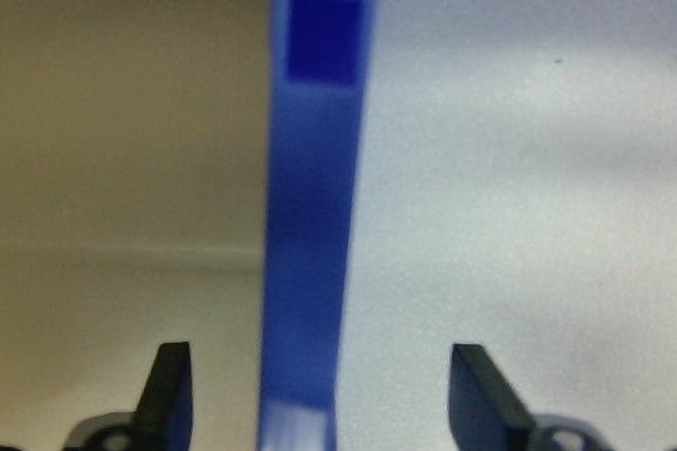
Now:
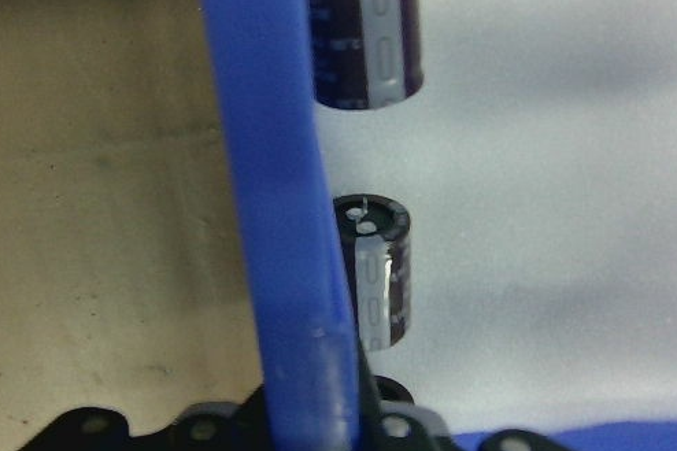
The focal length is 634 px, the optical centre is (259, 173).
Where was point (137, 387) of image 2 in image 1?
out of view
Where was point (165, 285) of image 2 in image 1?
out of view
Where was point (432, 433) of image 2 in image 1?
on the gripper
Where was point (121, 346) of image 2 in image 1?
out of view
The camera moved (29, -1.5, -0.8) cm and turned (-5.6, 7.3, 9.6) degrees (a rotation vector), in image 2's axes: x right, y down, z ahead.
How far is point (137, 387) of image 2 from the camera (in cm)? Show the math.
Match in image 1: out of view, so can't triangulate
Depth by eye ≈ 30.9 cm
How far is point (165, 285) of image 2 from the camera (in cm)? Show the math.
Match in image 1: out of view, so can't triangulate
Depth by eye ≈ 28.7 cm
